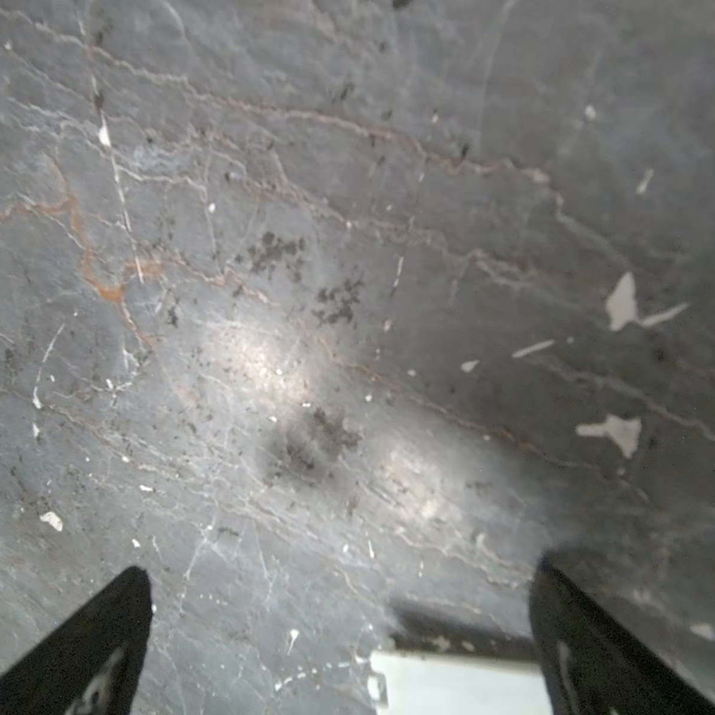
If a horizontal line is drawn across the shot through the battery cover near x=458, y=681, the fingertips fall above it.
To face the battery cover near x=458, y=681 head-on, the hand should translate 32 mm to the right and 33 mm down.
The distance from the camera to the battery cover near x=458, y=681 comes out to 107 mm.
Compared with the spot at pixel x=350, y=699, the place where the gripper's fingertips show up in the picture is higher.
